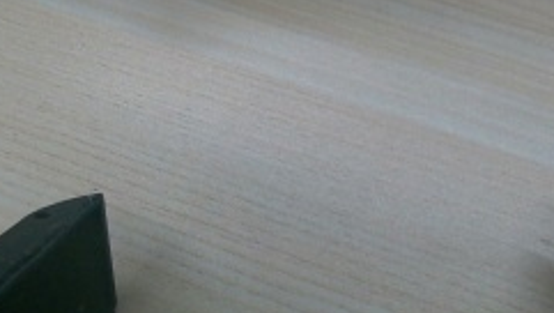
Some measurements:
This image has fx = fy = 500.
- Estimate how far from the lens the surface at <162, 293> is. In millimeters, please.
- Around 98 millimeters.
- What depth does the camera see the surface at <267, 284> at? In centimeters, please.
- Around 10 centimeters.
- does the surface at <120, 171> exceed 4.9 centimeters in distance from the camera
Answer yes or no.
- Yes.
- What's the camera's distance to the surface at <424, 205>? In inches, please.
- Around 4 inches.
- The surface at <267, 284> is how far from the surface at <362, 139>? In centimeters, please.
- Around 4 centimeters.
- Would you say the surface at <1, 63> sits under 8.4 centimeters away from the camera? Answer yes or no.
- No.
